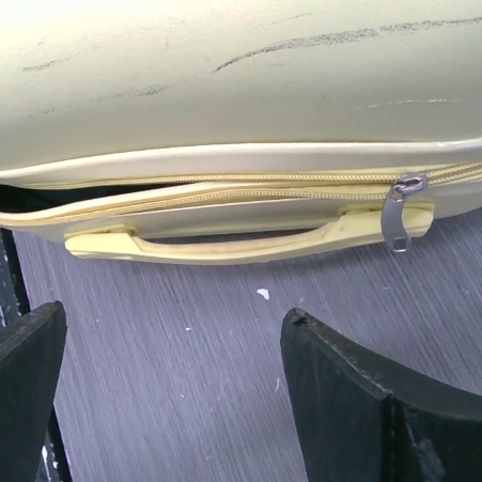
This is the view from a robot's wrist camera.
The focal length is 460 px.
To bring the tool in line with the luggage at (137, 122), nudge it left.
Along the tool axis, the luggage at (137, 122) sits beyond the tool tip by 10 cm.
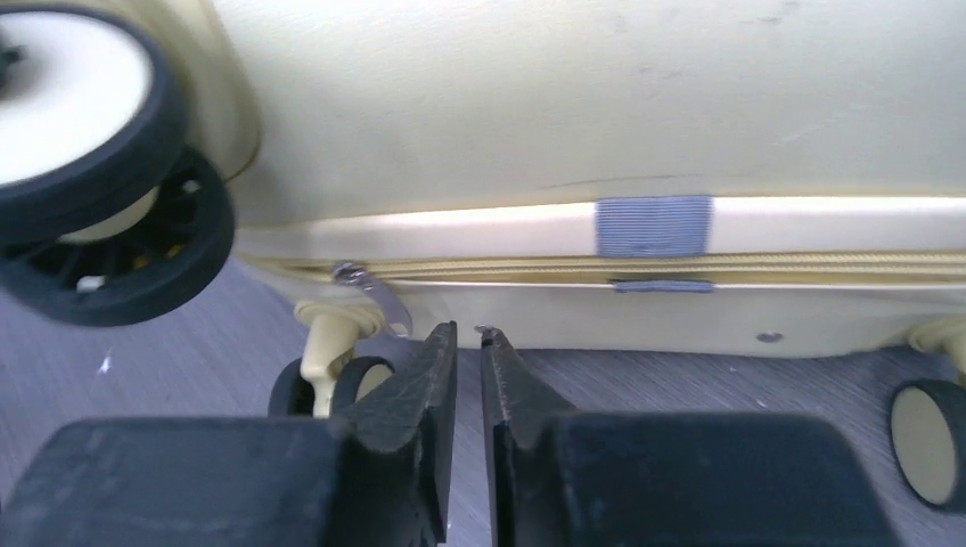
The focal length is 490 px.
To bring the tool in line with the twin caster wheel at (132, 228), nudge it left.
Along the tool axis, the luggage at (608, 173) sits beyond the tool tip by 3 cm.
